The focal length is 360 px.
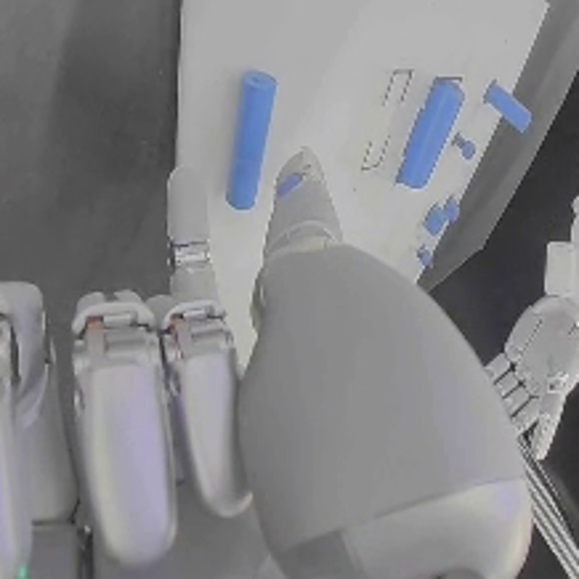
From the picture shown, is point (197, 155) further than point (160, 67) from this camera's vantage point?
Yes

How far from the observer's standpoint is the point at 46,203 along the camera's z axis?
4.52 inches

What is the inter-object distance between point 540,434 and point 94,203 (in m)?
0.413

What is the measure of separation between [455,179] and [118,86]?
13.68 inches

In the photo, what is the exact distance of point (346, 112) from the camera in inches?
7.18

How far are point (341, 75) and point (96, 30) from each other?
0.115 meters

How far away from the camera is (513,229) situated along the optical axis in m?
0.825

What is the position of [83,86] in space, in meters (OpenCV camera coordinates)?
(-0.069, -0.054, 0.099)

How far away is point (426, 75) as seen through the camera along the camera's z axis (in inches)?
8.09

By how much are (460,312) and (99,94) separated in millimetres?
1108

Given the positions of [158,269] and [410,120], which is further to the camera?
[410,120]

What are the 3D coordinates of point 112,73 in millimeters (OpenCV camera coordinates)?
(-60, -58, 103)

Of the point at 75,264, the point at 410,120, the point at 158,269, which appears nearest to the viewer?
the point at 75,264

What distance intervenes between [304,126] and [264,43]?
4.7 centimetres

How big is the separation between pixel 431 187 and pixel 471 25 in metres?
0.136

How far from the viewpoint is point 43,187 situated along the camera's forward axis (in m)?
0.111

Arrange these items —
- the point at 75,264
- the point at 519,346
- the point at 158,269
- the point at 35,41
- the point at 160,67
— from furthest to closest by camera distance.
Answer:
the point at 519,346 > the point at 158,269 > the point at 75,264 > the point at 160,67 > the point at 35,41

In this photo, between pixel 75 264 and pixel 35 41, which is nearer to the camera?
pixel 35 41

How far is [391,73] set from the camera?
0.608 feet

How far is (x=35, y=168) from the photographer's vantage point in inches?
4.11

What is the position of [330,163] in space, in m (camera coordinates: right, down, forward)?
(0.024, -0.058, 0.200)

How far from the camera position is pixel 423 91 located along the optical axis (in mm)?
214

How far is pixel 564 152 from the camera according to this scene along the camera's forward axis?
668mm
